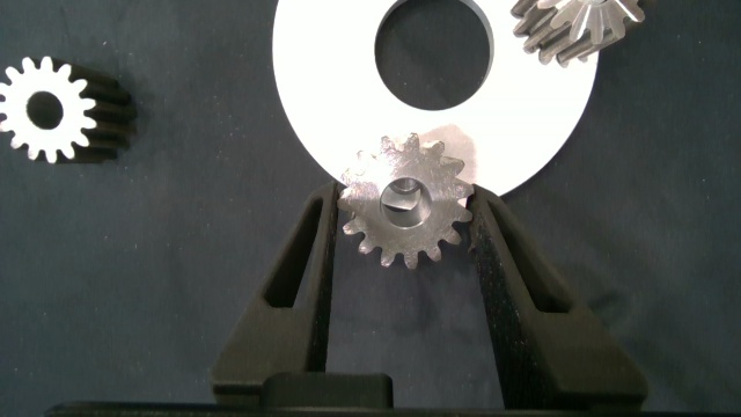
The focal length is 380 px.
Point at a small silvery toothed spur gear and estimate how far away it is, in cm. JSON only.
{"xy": [412, 220], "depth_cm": 12.0}
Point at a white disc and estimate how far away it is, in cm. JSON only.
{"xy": [505, 131], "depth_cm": 16.3}
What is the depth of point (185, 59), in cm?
16.9
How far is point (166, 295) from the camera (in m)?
0.183
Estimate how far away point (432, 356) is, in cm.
18.5
